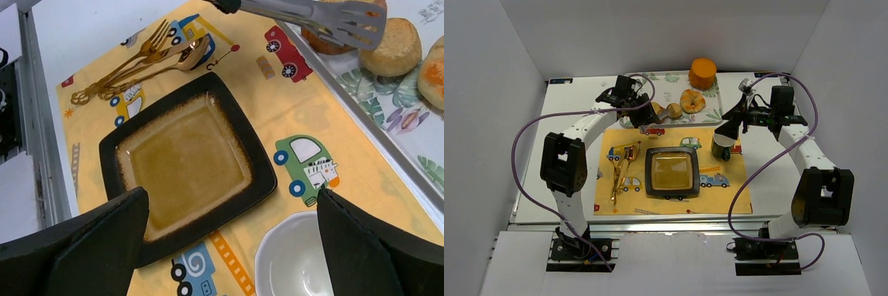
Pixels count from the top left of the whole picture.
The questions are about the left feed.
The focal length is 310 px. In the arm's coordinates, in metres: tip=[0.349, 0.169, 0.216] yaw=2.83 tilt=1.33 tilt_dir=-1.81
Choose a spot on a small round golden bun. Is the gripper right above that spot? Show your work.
Small round golden bun: at (390, 46)
Where the gripper would land: (270, 233)
Gap right in the image ≈ 0.123 m
Gap up in the image ≈ 0.202 m
Image right, in the arm's axes = (cos(yaw), sin(yaw)) = (cos(2.83), sin(2.83)) = (-0.952, 0.307)
Image up, in the arm's axes = (-sin(yaw), cos(yaw)) = (-0.307, -0.952)
Move = gap right × image right + gap up × image up = 0.123 × (-0.952, 0.307) + 0.202 × (-0.307, -0.952) = (-0.179, -0.155) m
New position = tip + move = (0.349, 0.169) + (-0.179, -0.155) = (0.170, 0.014) m
Distance to move = √((-0.179)² + (-0.155)²) = 0.237 m
Lined up (within 0.02 m)? 0.237 ≥ 0.02, so no
